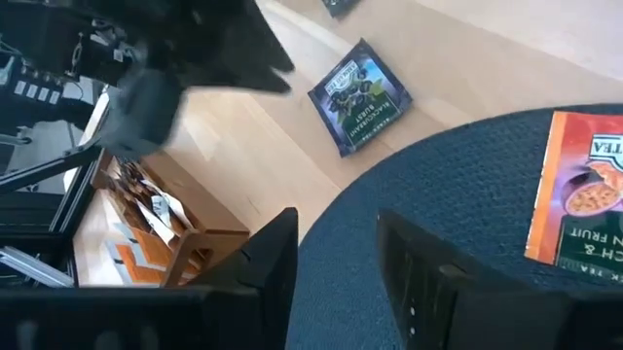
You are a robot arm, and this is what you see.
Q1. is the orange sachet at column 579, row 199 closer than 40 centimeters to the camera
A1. Yes.

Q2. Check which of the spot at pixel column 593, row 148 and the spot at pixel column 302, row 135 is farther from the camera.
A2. spot at pixel column 302, row 135

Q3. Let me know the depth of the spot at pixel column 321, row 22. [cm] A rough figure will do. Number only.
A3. 29

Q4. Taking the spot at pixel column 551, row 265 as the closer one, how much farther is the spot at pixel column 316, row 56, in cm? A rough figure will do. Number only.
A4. 13

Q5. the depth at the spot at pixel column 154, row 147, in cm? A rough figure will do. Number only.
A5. 15

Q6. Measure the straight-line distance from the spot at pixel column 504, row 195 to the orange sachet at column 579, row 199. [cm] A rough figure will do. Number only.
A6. 3

